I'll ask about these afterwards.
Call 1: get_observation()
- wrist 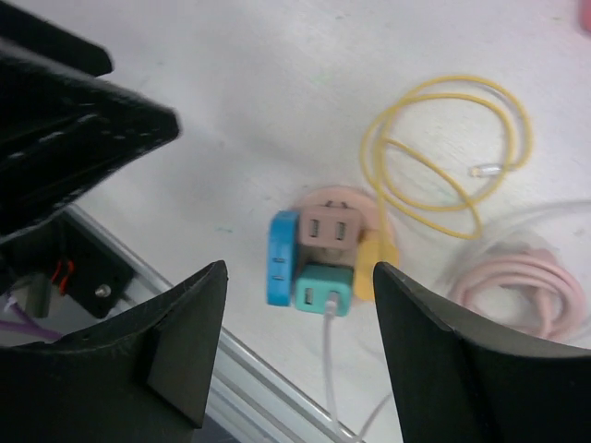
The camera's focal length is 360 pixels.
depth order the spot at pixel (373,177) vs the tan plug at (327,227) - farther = The spot at pixel (373,177)
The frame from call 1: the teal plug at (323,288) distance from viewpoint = 10.0 inches
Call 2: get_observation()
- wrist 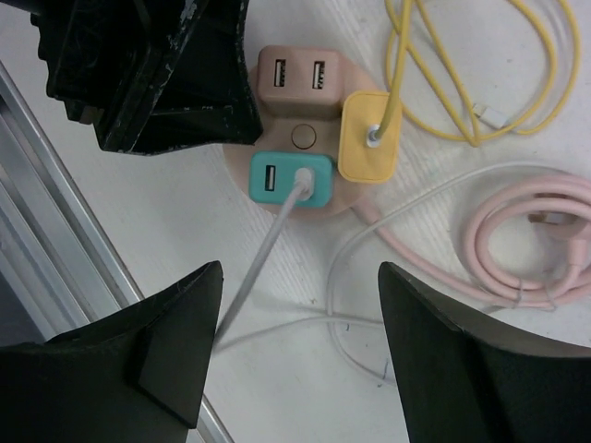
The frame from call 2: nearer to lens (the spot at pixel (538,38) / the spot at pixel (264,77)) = The spot at pixel (264,77)
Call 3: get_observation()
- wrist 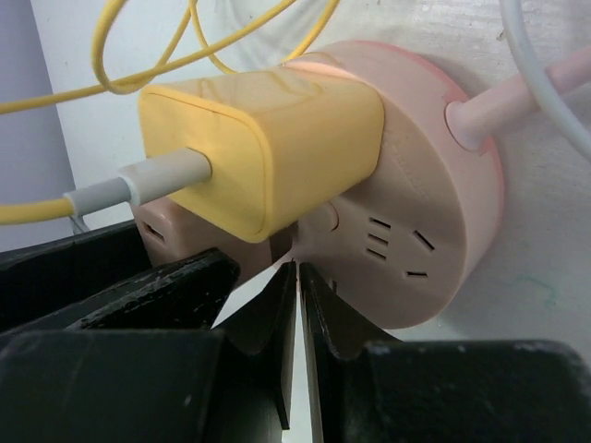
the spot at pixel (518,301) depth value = 4.5 inches
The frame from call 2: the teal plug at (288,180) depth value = 7.0 inches
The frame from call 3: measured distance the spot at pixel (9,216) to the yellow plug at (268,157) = 1.8 inches
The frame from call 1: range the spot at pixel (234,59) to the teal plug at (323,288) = 8.3 inches
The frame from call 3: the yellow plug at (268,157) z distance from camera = 2.5 inches
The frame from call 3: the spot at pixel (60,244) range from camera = 4.1 inches
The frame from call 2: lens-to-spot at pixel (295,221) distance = 10.1 inches
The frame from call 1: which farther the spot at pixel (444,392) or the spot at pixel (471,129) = The spot at pixel (471,129)
